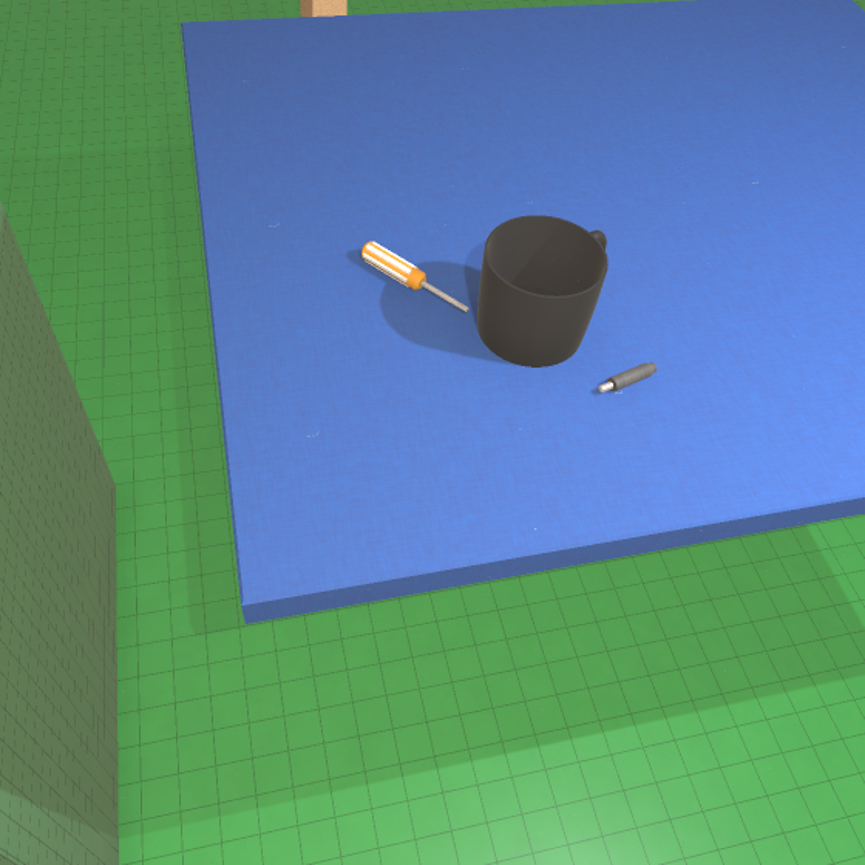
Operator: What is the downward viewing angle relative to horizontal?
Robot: 52 deg.
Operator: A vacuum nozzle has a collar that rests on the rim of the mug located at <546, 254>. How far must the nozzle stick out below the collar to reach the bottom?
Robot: 68 mm.
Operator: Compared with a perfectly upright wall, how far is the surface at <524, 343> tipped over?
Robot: 3 deg.
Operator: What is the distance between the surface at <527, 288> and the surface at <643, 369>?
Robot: 119 mm.
